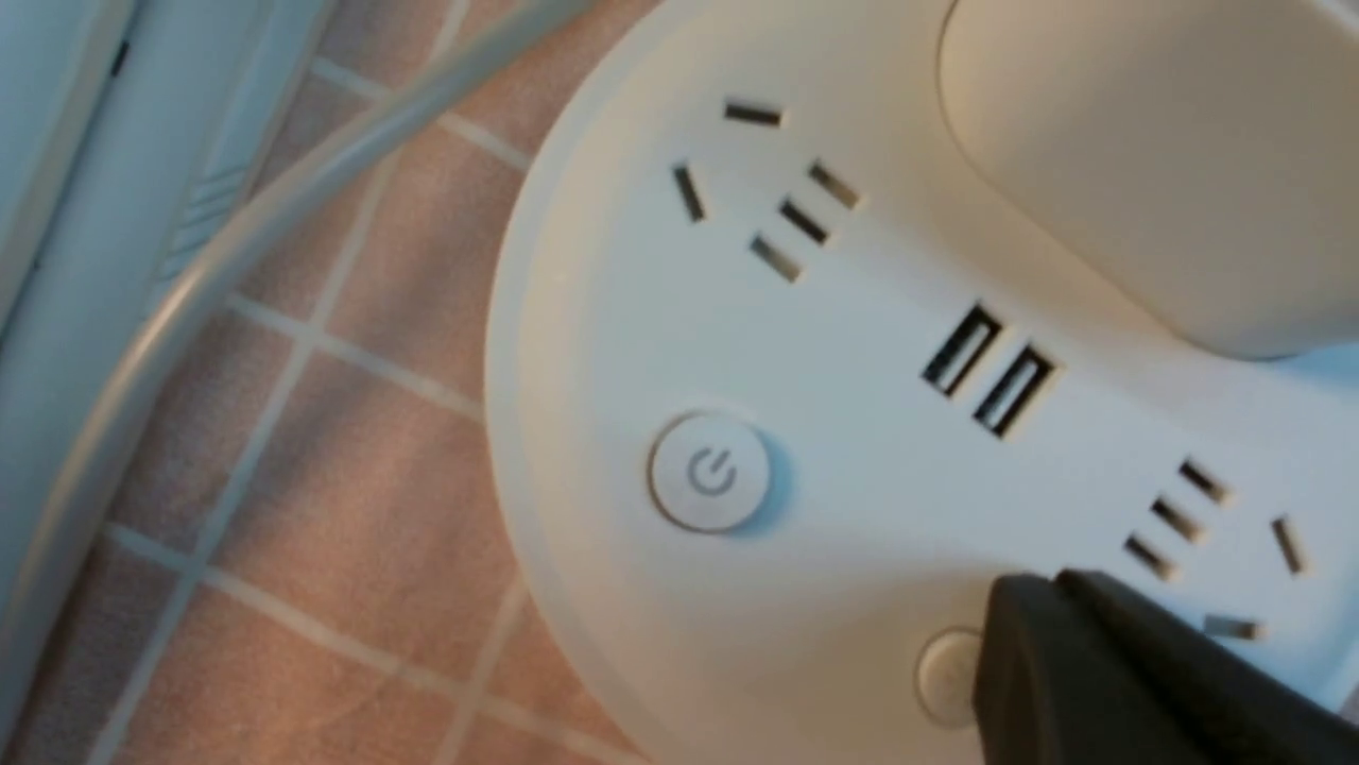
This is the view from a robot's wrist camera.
Query: Could you tell me the width of the power button at (x=709, y=474)?
Result: roughly 15 mm
Query: At what distance from the camera does the small plain button at (x=944, y=667) appear?
Result: I'd say 121 mm.
Query: camera to the power button at (x=709, y=474) distance pls
Result: Depth: 120 mm.
